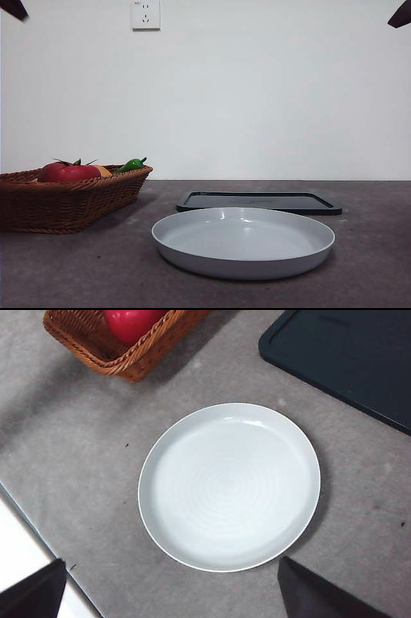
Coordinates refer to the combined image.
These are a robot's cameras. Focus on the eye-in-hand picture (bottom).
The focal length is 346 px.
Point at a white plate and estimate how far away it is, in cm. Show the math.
Position in the image: (229, 487)
Opposite edges: (138, 488), (320, 488)
Size in pixels = 320 - 138 = 182 px
True size ~ 18.6 cm
Distance = focal length * true size / size in pixels = 346 * 18.6 / 182 = 35.4 cm
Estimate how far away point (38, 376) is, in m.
0.541
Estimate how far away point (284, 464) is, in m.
0.354
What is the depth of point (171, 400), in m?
0.438
